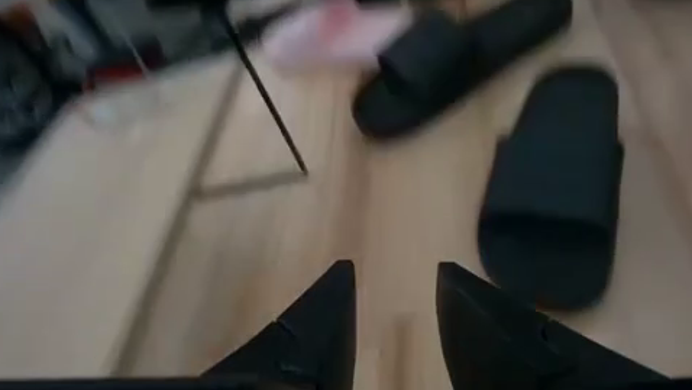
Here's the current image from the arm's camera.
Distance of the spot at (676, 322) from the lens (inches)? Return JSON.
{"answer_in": 11}
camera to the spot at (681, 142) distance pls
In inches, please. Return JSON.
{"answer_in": 14}
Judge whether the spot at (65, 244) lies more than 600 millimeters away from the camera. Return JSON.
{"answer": false}
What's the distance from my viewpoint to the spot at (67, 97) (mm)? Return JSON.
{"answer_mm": 2884}
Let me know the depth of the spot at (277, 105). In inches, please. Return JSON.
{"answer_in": 24}
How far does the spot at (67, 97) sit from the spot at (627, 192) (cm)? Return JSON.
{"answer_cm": 323}
